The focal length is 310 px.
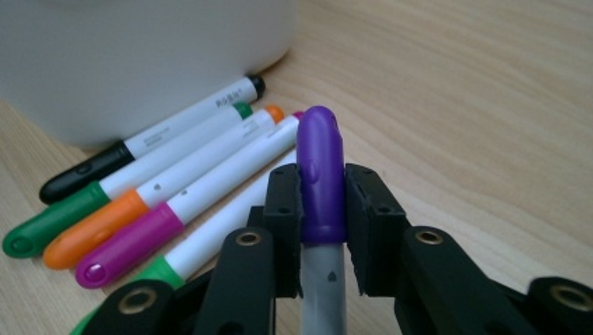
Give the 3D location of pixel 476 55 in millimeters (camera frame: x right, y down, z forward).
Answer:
(128, -80, 215)

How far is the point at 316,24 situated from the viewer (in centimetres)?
24.1

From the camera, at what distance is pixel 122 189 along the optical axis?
150 mm

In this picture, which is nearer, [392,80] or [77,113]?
[77,113]

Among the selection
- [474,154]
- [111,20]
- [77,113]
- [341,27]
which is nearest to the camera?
[111,20]

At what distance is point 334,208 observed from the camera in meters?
0.090

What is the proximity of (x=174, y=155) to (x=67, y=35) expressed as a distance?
6.7cm

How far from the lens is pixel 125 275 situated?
0.140 metres

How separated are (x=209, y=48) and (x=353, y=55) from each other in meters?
0.107

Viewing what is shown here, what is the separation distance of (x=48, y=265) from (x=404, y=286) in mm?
148

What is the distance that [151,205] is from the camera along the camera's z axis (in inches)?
5.70

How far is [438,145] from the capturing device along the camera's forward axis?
0.571 ft

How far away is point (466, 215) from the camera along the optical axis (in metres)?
0.151

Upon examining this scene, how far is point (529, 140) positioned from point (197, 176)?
18.6cm

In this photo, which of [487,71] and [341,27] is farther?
[341,27]

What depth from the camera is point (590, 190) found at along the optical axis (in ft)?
0.511

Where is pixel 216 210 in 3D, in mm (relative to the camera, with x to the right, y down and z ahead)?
(-41, 22, 156)

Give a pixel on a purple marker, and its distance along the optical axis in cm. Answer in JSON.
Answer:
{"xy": [320, 173], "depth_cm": 9.4}
